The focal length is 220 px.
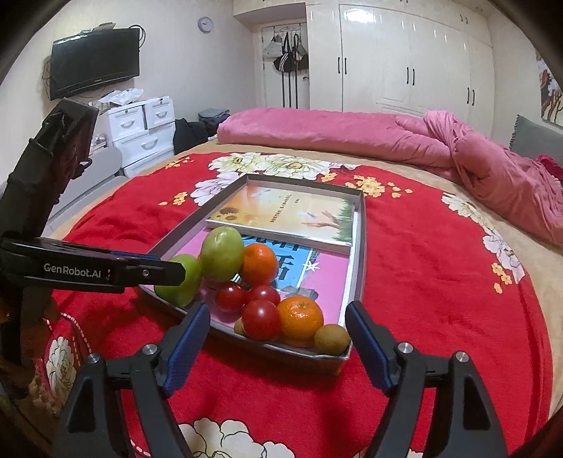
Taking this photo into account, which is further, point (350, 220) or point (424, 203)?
point (424, 203)

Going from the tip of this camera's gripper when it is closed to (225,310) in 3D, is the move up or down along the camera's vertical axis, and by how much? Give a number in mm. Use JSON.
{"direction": "down", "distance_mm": 20}

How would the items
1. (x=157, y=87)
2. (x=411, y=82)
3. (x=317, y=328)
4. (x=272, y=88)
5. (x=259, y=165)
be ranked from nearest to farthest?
(x=317, y=328), (x=259, y=165), (x=157, y=87), (x=411, y=82), (x=272, y=88)

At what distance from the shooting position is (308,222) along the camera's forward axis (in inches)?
11.79

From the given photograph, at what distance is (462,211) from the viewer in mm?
314

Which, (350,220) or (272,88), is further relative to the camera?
(272,88)

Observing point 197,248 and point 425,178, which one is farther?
point 425,178

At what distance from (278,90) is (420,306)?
11.662 ft

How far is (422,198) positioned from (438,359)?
392 millimetres

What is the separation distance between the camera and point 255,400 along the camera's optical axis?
0.134m

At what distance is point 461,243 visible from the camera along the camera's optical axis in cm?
24.7

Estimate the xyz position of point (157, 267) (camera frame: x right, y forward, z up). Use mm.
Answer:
(-86, 135, -15)

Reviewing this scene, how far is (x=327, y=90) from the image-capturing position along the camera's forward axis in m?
2.027

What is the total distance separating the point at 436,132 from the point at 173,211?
969 mm

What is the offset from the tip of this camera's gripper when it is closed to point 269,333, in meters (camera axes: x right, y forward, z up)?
(-0.008, 0.010, -0.022)

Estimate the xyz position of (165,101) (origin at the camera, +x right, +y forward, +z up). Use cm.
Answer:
(-82.8, 115.1, 106.0)

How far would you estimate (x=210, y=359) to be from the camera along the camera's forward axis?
0.159m

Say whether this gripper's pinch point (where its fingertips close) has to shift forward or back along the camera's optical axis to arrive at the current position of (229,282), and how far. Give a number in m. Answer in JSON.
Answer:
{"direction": "forward", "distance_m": 0.061}

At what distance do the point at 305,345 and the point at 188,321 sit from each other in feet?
0.316

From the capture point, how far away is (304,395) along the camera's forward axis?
5.32 inches

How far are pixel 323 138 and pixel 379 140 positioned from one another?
192 millimetres

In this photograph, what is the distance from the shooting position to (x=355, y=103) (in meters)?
2.011

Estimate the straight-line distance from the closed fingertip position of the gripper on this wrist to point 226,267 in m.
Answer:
0.070

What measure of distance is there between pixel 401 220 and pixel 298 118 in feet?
2.120

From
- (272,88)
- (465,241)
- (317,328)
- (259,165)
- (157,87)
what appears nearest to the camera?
(317,328)

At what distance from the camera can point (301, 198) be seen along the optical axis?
0.361 m

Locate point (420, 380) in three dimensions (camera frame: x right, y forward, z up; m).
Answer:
(0.047, 0.050, -0.044)
